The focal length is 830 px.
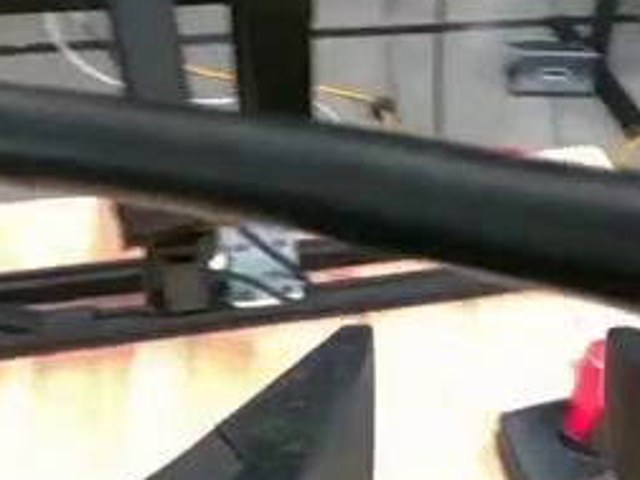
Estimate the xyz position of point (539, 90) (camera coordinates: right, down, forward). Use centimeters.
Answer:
(67.6, -45.8, 243.6)

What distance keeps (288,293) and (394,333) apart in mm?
86

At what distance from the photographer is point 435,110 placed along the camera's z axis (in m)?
2.313

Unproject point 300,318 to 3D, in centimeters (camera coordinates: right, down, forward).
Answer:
(-1.2, 6.0, 63.4)

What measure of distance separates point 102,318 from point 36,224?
6.02 inches

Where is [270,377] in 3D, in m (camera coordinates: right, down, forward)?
(-0.033, 0.097, 0.594)

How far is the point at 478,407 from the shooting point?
0.562 meters

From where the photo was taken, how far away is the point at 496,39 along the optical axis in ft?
8.831

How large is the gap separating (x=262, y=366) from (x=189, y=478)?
539 mm

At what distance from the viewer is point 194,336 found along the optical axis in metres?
0.628

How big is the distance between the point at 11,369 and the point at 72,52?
215.2cm

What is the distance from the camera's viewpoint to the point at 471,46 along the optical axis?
266.3 centimetres

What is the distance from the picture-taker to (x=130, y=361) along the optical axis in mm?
612

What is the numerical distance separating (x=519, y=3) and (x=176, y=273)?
2.611 metres

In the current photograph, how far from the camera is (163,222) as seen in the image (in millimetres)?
545

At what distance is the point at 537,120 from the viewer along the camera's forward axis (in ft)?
7.565

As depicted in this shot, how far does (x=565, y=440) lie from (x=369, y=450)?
440 mm

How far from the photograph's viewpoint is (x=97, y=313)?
2.044 feet
